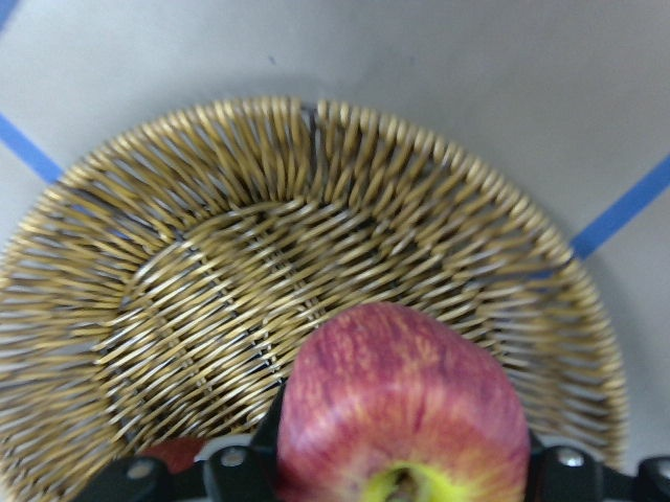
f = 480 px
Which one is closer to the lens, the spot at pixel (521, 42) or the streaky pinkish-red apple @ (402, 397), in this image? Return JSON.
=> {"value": "streaky pinkish-red apple @ (402, 397)"}
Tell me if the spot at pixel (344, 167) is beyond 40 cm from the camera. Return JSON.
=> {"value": false}
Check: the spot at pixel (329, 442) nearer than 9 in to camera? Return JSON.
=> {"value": true}
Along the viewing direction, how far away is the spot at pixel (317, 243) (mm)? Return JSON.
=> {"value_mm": 198}
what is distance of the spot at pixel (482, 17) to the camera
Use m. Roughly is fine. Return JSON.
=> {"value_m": 0.18}
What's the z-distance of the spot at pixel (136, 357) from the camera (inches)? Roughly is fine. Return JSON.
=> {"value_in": 8}
